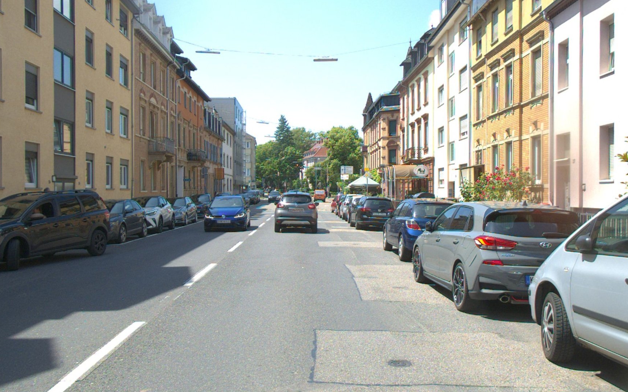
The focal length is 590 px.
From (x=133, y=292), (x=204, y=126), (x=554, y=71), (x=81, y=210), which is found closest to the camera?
(x=133, y=292)

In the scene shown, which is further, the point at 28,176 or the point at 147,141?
the point at 147,141

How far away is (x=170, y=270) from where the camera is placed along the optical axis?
12.1 metres

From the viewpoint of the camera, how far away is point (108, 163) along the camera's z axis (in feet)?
101

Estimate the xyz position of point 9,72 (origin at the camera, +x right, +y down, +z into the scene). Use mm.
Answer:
(-10313, -3992, 19844)

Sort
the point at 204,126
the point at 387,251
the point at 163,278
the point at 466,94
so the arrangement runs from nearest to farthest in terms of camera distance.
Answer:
the point at 163,278, the point at 387,251, the point at 466,94, the point at 204,126

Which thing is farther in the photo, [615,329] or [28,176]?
[28,176]

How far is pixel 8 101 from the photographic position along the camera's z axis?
779 inches

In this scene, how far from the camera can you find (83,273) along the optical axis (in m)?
11.9

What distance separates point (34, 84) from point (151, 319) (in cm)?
1809

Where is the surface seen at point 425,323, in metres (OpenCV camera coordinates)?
(1.39, 1.50, 7.22)

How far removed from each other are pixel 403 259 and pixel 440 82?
2912 cm

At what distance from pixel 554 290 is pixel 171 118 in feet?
136

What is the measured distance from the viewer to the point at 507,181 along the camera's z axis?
22.1 metres

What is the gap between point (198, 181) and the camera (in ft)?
188

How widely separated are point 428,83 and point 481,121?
14.1m

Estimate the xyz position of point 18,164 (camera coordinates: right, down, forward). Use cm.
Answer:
(-1032, -106, 2046)

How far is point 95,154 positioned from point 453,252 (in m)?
24.4

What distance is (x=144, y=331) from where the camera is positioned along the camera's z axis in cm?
643

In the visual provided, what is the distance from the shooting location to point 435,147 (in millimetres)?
42538

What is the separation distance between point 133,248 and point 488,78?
19.5m

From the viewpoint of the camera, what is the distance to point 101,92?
95.7ft

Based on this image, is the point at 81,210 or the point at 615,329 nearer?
the point at 615,329
